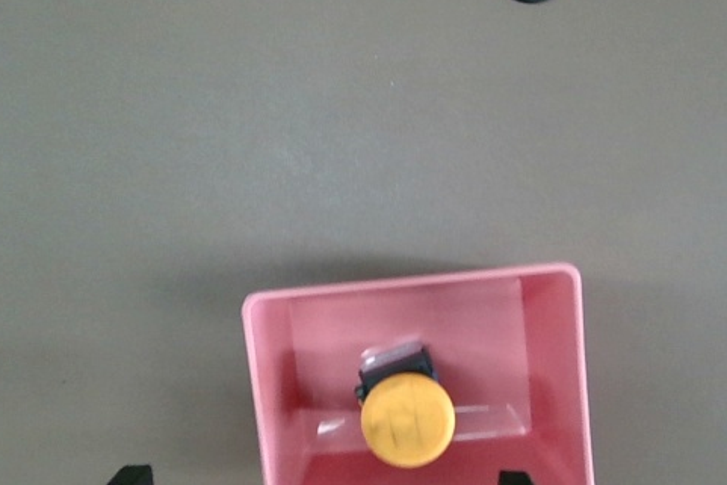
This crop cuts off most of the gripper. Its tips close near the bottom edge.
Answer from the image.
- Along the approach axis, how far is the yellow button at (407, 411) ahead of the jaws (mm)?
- 74 mm
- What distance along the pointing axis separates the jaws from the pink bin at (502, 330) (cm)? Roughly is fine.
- 16 cm
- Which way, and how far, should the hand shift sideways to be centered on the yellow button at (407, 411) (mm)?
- 27 mm to the right
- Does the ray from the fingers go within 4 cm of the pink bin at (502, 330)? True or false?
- False
